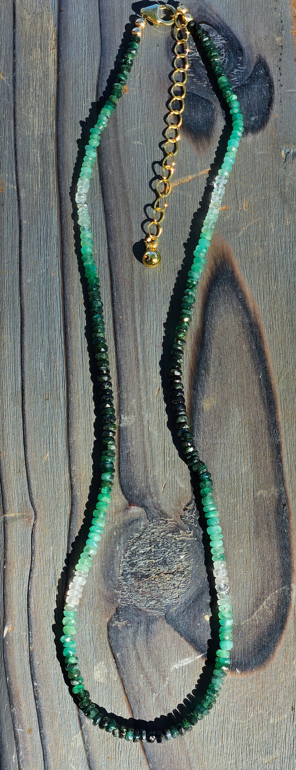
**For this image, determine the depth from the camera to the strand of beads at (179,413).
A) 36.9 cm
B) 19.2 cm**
B)

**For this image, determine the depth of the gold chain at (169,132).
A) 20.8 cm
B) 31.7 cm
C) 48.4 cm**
A)

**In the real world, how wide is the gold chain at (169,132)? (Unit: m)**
0.004 m

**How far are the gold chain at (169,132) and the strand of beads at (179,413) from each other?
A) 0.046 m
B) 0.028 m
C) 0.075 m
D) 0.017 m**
C)

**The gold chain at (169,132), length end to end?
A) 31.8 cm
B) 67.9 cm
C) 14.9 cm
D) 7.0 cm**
D)

